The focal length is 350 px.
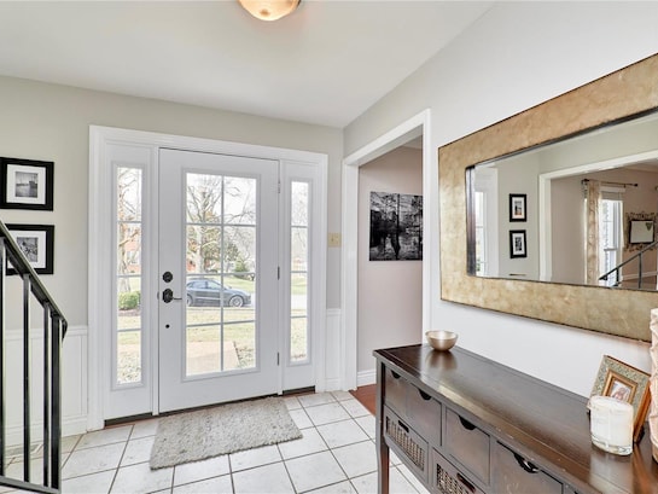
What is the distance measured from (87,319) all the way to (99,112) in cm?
149

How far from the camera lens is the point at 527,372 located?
140cm

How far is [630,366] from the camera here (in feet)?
3.15

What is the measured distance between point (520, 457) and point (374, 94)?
2363 mm

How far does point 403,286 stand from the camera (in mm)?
3506

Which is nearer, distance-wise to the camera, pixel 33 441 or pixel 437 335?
pixel 437 335

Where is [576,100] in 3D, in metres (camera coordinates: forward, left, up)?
(1.20, -0.88, 0.52)

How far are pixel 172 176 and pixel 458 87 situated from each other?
2.17 meters

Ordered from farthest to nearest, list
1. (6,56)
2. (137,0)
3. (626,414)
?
(6,56) > (137,0) > (626,414)

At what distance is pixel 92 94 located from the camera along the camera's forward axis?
2647 millimetres

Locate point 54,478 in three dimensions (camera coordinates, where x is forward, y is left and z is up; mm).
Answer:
(1419, 1051, -893)

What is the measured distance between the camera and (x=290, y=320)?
10.4 feet

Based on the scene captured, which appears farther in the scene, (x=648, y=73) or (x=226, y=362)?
(x=226, y=362)

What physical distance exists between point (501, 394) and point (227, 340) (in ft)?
7.57

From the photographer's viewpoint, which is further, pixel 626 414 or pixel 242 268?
pixel 242 268

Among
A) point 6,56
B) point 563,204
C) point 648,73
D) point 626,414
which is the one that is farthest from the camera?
point 6,56

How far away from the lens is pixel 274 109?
291 cm

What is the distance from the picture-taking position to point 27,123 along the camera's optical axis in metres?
2.51

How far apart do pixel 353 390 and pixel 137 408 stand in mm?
1764

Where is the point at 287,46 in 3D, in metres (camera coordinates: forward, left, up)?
(2.00, 0.23, 1.13)

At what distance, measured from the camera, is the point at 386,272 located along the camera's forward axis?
344cm

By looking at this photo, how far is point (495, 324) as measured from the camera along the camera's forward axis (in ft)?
5.17

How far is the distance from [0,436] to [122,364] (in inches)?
68.7
